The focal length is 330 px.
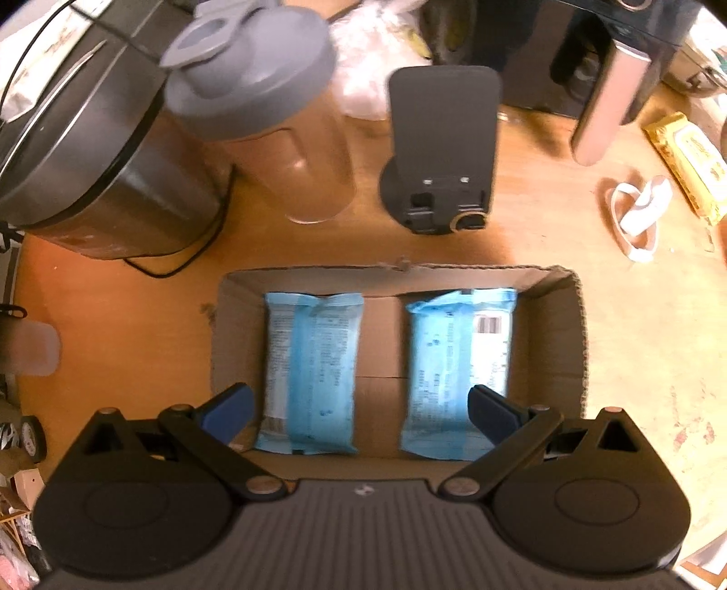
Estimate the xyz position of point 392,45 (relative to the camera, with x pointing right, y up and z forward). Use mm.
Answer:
(21, 222, 220)

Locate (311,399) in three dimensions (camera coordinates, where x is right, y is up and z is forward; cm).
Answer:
(-3.8, -6.2, 23.1)

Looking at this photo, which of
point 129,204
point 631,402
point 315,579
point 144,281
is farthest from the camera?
point 144,281

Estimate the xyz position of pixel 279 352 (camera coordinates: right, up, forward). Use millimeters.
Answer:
(-63, -30, 238)

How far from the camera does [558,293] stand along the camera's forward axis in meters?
0.201

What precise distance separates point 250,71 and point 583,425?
6.89 inches

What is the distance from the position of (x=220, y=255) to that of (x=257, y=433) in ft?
0.518

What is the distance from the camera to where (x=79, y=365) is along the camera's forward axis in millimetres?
297

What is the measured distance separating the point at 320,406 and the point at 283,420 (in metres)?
0.030

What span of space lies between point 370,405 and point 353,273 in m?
0.103

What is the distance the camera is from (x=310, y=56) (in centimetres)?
11.6

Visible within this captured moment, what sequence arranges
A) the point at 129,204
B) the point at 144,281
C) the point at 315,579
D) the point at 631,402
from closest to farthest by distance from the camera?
1. the point at 315,579
2. the point at 129,204
3. the point at 631,402
4. the point at 144,281

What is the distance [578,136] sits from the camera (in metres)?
0.215

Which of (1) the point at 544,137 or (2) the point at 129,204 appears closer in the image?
(2) the point at 129,204

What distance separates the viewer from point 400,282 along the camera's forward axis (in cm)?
22.6

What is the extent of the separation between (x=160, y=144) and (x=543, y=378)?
0.300 meters

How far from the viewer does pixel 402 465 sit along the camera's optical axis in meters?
0.230

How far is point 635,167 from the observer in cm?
25.4

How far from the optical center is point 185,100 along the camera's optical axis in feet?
0.384

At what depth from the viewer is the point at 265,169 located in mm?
183

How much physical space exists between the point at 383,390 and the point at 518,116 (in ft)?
0.945

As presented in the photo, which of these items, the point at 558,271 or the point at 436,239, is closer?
the point at 558,271

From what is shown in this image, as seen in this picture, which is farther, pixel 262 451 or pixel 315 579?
pixel 262 451
